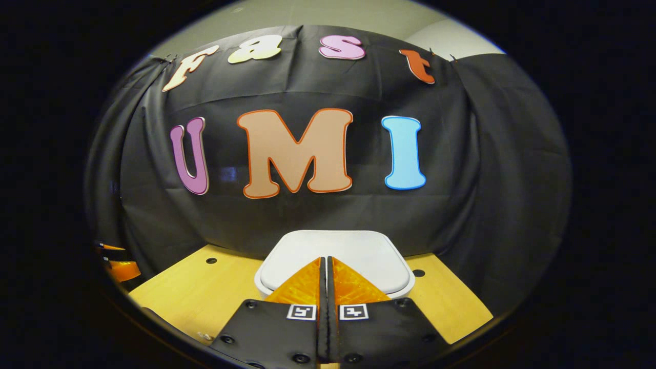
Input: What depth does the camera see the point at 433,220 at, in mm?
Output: 537
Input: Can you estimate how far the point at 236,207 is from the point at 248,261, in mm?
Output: 280
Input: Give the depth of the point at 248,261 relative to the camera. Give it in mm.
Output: 566
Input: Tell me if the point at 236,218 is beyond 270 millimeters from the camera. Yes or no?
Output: Yes
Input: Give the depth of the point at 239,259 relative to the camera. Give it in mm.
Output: 569
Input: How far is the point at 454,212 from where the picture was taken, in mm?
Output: 532
